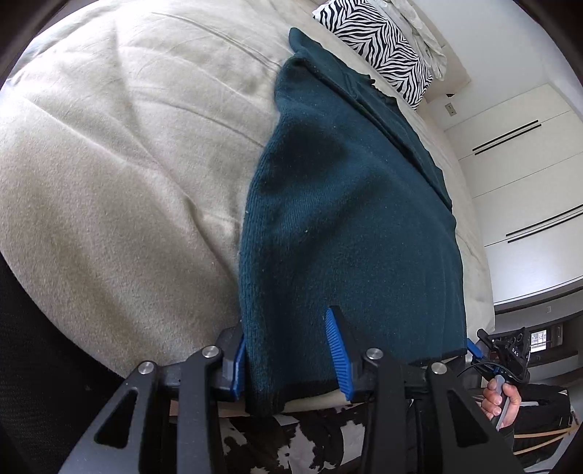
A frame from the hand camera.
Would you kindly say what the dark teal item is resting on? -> The dark teal item is resting on the bed.
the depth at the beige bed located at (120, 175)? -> 86 millimetres
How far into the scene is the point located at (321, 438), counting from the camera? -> 160 millimetres
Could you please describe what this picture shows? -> A gripper with blue-tipped jaws is at the edge of a bed with a beige cover, where a dark teal piece of fabric is spread out near a black-and-white striped pillow, with white furniture and a person's hand on the right.
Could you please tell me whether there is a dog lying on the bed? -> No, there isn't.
